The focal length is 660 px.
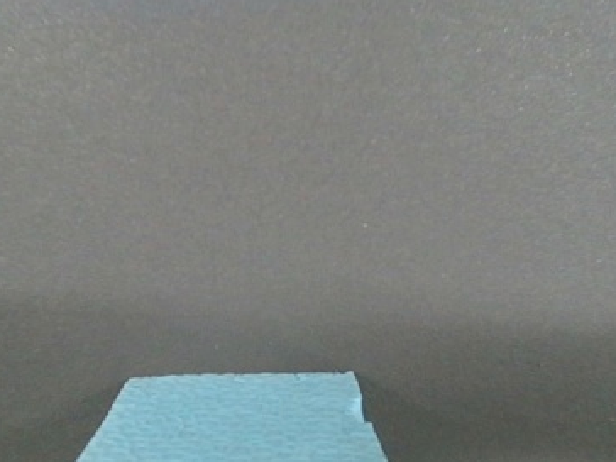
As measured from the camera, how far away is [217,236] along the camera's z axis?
0.16 meters

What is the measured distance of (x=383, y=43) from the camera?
0.16 m

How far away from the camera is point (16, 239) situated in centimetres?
16.0

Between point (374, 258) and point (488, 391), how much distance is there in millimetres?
47

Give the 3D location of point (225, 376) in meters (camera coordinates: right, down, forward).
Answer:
(-0.021, 0.037, 0.165)

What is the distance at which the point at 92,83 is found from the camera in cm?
15.9

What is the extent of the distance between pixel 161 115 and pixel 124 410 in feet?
0.23

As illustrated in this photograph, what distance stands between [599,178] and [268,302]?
90 millimetres

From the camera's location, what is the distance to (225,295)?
0.539ft

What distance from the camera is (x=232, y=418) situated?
0.14m

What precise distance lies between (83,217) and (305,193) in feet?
0.18

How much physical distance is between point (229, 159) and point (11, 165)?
0.05 m

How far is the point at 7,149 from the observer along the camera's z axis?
0.16m

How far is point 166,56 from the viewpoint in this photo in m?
0.16

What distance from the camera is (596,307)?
0.563ft

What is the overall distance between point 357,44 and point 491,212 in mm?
53

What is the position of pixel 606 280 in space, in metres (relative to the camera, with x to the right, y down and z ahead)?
(0.077, 0.013, 0.171)

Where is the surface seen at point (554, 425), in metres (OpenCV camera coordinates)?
(0.066, 0.052, 0.173)
